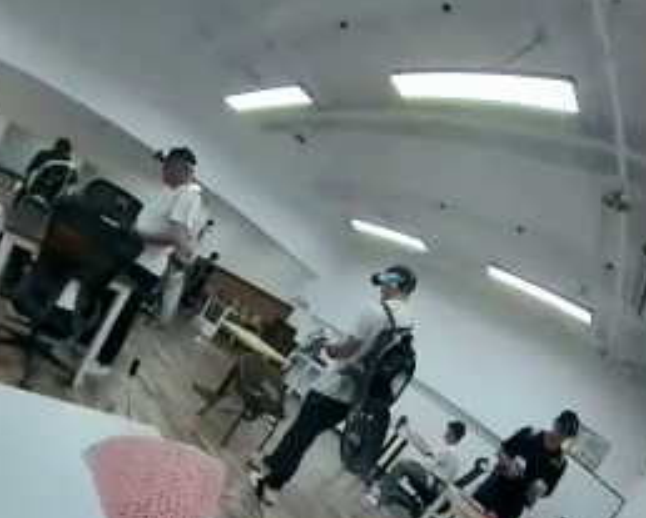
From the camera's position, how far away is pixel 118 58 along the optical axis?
4.163 meters

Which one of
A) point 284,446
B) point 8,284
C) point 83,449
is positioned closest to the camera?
point 83,449

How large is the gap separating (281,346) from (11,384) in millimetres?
3445

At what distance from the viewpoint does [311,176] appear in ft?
20.358

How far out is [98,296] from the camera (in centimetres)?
182.3

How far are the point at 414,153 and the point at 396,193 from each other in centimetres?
97.6

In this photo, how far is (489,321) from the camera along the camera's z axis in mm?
5540

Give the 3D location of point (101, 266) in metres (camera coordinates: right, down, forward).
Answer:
(-1.070, -0.020, 1.725)

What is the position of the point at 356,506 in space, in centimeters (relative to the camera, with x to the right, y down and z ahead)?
(48.8, 226.7, 329.4)

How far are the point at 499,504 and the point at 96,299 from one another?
3.362m

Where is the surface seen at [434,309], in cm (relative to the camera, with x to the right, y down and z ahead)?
(164.1, 66.9, 600.3)

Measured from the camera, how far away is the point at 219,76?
15.987ft

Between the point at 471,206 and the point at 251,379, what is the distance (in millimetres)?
3399

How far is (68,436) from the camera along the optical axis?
30.6 centimetres

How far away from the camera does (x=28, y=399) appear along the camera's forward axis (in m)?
0.317

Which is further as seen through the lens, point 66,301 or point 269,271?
point 269,271

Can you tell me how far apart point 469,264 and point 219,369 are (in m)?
3.816

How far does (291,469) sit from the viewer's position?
224.5 cm

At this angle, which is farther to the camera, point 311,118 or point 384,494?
point 311,118

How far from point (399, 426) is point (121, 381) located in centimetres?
342.3

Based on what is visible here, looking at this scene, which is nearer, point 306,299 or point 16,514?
point 16,514

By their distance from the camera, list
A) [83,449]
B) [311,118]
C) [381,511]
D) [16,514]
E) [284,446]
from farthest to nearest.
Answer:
[311,118] > [381,511] > [284,446] > [83,449] > [16,514]

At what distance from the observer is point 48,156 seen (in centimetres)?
296.3
